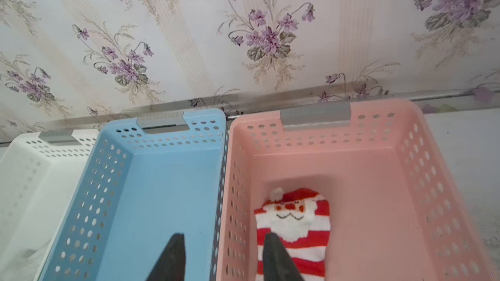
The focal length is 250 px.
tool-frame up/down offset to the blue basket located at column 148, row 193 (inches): down 8.5
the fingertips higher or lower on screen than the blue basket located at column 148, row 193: lower
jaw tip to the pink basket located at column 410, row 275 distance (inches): 10.8
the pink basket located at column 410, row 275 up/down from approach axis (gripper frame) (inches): down 6.8
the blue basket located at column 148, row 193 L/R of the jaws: left
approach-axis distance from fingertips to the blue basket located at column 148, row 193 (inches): 9.5
